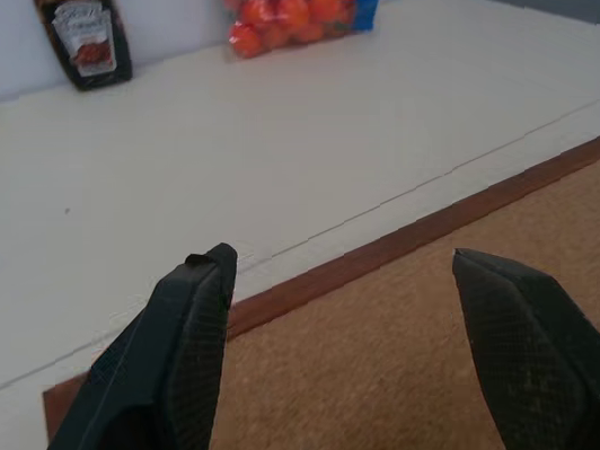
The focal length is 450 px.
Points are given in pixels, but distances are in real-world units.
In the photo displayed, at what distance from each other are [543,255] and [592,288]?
0.097ft

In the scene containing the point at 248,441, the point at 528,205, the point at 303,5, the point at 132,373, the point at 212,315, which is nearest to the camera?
the point at 132,373

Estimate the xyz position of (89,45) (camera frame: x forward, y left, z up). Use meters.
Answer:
(0.480, 0.228, 0.195)

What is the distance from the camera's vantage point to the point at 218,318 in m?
0.09

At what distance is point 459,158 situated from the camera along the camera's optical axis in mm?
342

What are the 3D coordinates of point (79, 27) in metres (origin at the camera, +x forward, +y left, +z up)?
(0.470, 0.234, 0.210)

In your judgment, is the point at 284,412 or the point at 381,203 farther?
the point at 381,203

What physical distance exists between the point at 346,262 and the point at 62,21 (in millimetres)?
419

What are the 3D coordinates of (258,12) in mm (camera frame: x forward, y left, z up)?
(514, 48, 247)

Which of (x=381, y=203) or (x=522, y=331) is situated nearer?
(x=522, y=331)

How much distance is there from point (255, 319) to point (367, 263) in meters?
0.07

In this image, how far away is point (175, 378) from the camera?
0.206ft

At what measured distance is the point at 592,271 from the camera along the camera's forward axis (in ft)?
0.75

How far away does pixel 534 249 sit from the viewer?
0.806 feet

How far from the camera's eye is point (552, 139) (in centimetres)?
35.6

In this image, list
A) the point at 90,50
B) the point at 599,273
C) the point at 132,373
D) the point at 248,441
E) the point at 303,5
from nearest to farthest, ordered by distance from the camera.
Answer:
the point at 132,373 < the point at 248,441 < the point at 599,273 < the point at 90,50 < the point at 303,5

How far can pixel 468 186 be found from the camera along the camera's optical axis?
314 millimetres

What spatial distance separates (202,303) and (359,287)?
0.17 meters

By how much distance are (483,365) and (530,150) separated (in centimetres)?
30.6

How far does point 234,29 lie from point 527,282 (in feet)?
1.74

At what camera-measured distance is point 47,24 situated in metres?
0.46

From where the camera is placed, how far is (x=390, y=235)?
0.26 meters

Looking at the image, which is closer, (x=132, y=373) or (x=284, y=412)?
(x=132, y=373)
